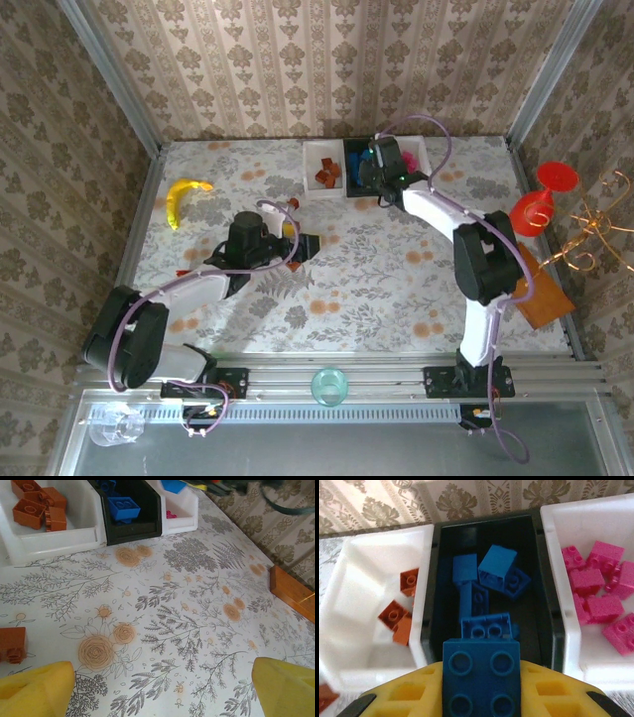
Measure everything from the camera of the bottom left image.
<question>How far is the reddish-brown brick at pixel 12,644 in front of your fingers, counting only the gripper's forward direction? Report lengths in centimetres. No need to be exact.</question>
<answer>6</answer>
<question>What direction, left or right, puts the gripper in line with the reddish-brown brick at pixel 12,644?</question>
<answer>left</answer>
